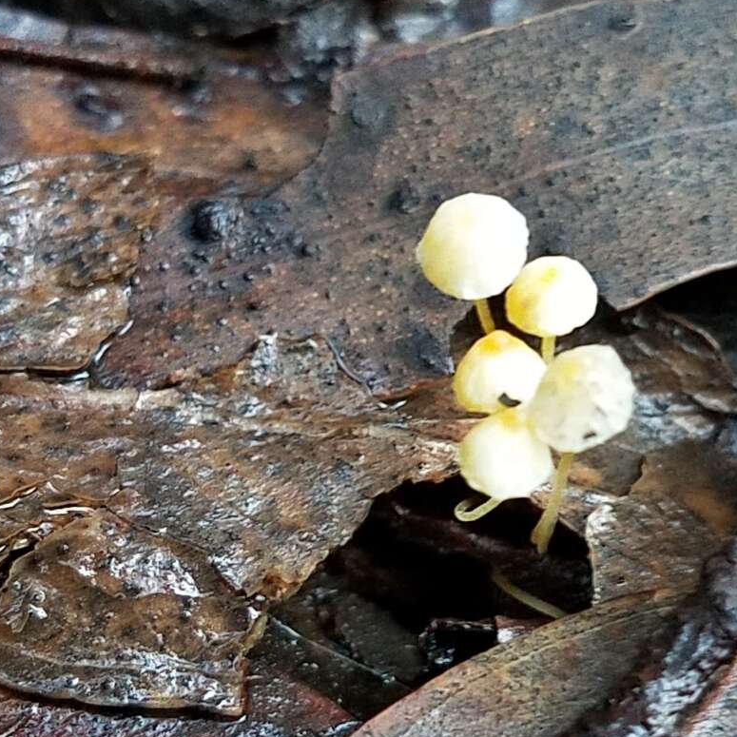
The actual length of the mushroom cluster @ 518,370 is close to 2.8 centimeters.
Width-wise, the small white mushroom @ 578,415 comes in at 0.7 centimeters.
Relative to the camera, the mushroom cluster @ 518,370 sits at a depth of 13.8 centimeters.
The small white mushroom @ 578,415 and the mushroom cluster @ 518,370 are 0.8 centimeters apart.
